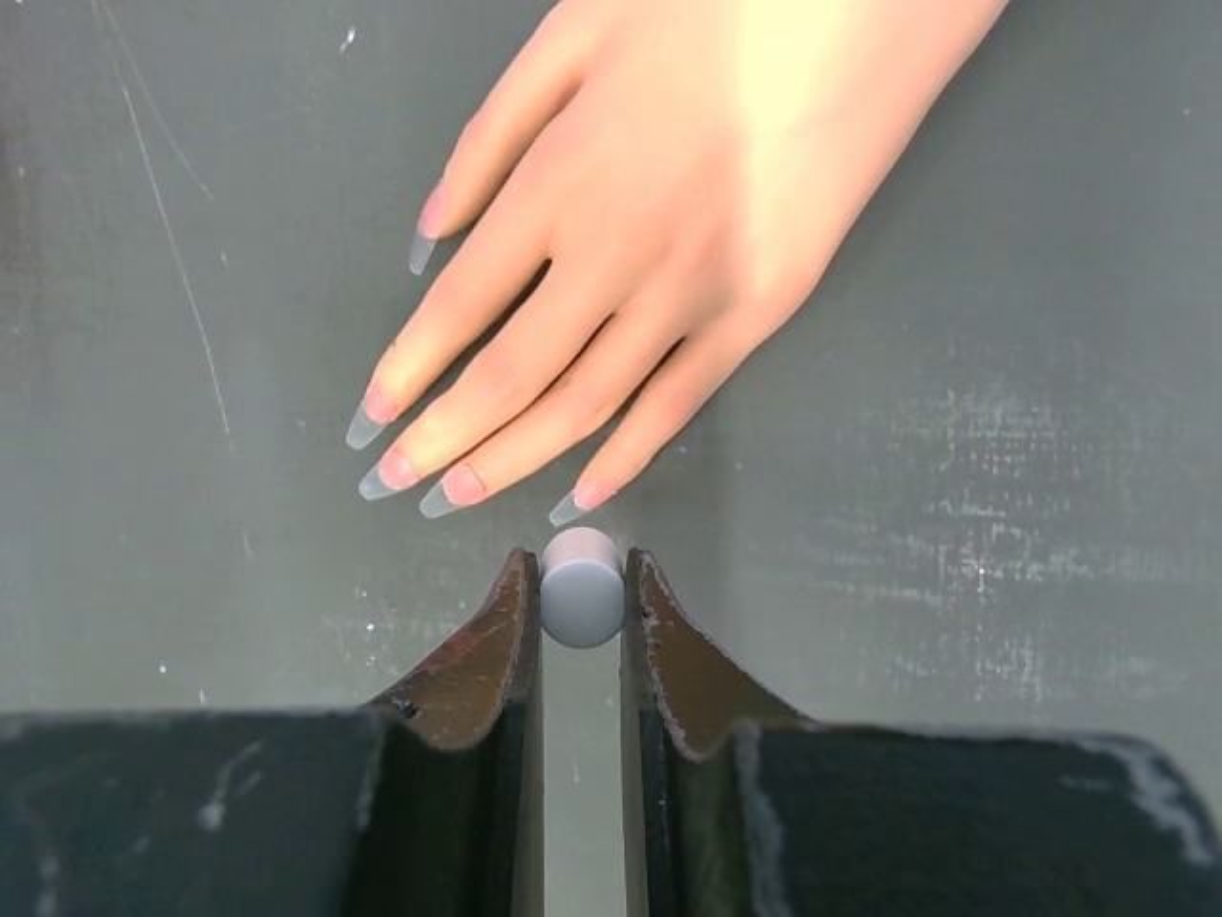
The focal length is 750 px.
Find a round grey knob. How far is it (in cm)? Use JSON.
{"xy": [583, 568], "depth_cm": 12.6}
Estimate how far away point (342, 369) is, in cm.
21.2
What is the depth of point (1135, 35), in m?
0.161
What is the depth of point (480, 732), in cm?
6.6
